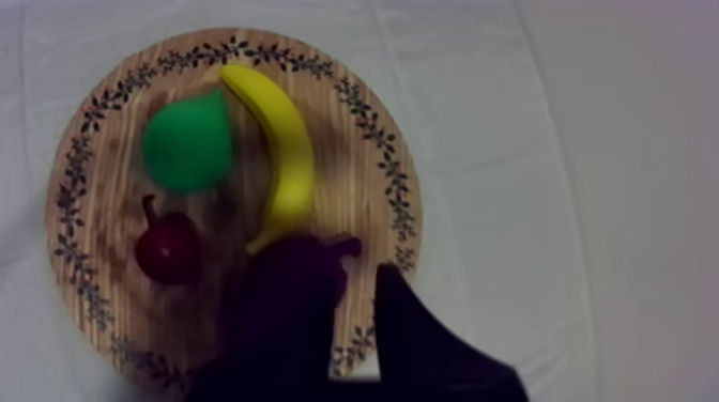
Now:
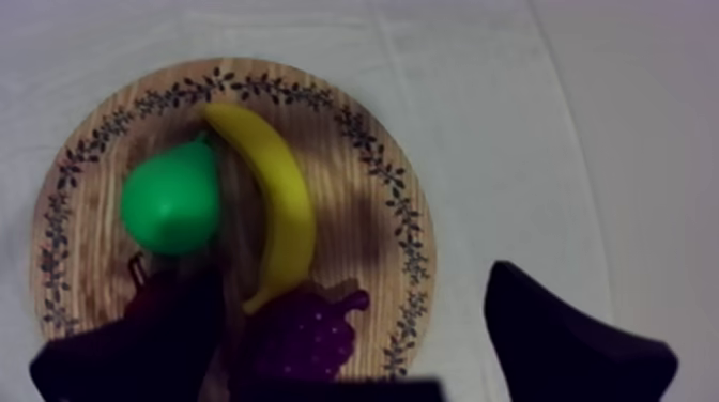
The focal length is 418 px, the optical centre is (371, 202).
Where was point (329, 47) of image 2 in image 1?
[332, 27]
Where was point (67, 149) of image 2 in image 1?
[93, 97]
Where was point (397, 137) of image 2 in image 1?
[389, 108]
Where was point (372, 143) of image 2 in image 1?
[367, 111]
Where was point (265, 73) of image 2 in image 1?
[275, 44]
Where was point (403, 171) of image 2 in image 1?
[394, 137]
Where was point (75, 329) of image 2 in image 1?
[84, 264]
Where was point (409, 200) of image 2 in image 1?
[398, 163]
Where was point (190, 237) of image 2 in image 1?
[205, 174]
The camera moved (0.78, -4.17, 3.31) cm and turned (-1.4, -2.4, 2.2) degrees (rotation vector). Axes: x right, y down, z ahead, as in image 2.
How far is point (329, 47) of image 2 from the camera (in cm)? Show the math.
Same point in image 1: (332, 27)
Lens distortion: too large to triangulate
Estimated depth ~ 32.1 cm
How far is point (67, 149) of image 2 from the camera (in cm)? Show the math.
Same point in image 1: (93, 97)
Lens distortion: too large to triangulate
Estimated depth ~ 23.6 cm
